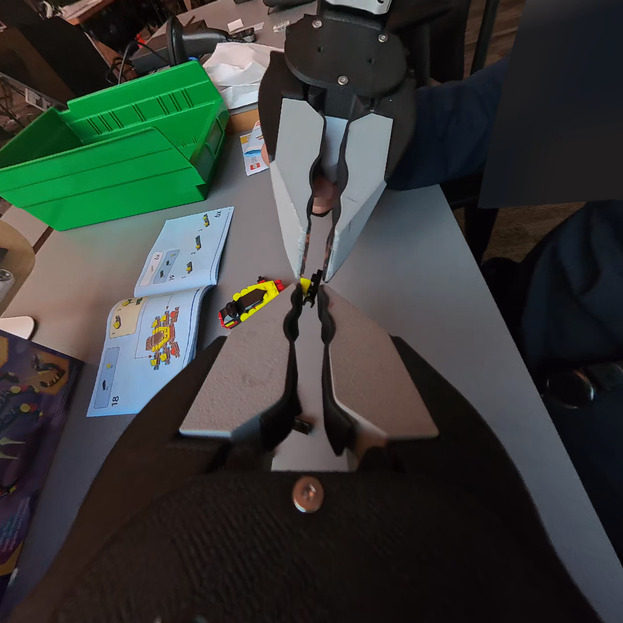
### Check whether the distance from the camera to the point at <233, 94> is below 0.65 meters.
Yes

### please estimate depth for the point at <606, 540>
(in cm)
Maybe 13.1 centimeters.

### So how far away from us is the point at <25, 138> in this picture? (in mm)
The point at <25, 138> sits about 402 millimeters away.

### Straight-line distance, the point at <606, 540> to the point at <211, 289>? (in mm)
Somewhere around 328 millimeters.

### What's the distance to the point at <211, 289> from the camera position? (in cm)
It's about 28.2 centimeters away.

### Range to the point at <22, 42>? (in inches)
Somewhere near 23.4 inches.

